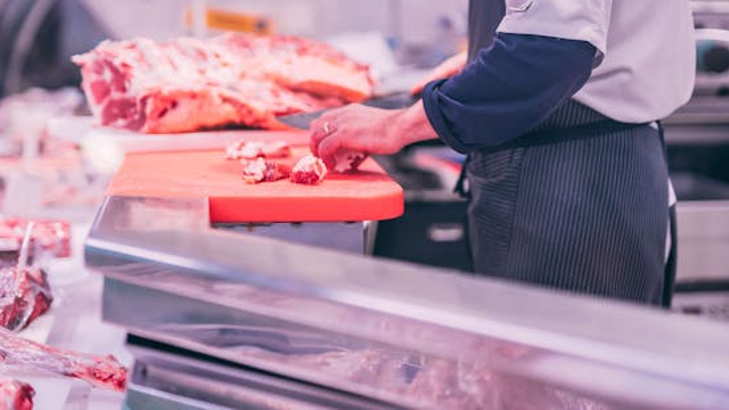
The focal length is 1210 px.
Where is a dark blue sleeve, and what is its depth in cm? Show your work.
Location: (506, 89)
Endpoints: (432, 125), (594, 47)
Apparent size = √((594 − 432)² + (125 − 47)²) = 180 px
Real size ≈ 24.8 cm
Distance from the camera = focal length × real size ÷ apparent size = 1210 × 24.8 ÷ 180 = 166.7 cm
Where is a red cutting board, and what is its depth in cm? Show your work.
Location: (260, 195)
Endpoints: (114, 177), (404, 206)
Apparent size = √((404 − 114)² + (206 − 177)²) = 291 px
Real size ≈ 41.4 cm
Distance from the camera = focal length × real size ÷ apparent size = 1210 × 41.4 ÷ 291 = 172.1 cm
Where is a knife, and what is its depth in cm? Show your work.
Location: (369, 102)
Endpoints: (278, 120), (420, 94)
Apparent size = √((420 − 278)² + (120 − 94)²) = 144 px
Real size ≈ 25.6 cm
Distance from the camera = focal length × real size ÷ apparent size = 1210 × 25.6 ÷ 144 = 215.1 cm
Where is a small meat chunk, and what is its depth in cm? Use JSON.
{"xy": [7, 296], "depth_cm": 170.3}
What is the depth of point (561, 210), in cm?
186.9
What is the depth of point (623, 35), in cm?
186.9
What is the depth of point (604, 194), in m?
1.876
